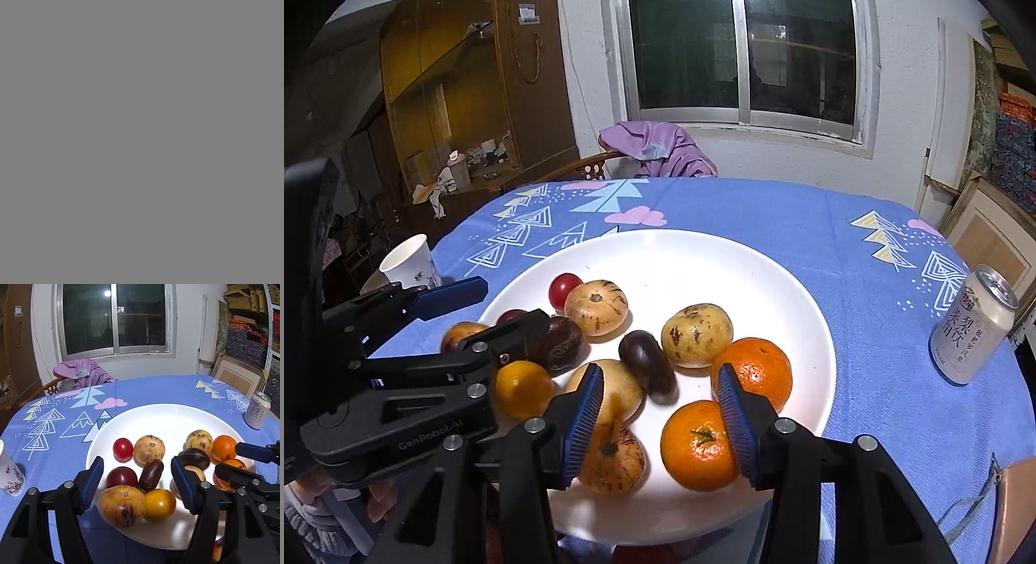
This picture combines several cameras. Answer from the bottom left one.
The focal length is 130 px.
farther of the white plate @ (x=166, y=417) and the point at (x=45, y=379) ... The point at (x=45, y=379).
range to the point at (x=36, y=434) ... 25 cm.
range to the point at (x=79, y=398) ... 37 cm.
depth at the point at (x=84, y=410) ... 32 cm.
the point at (x=72, y=358) distance from the white plate @ (x=166, y=417) ... 129 cm.
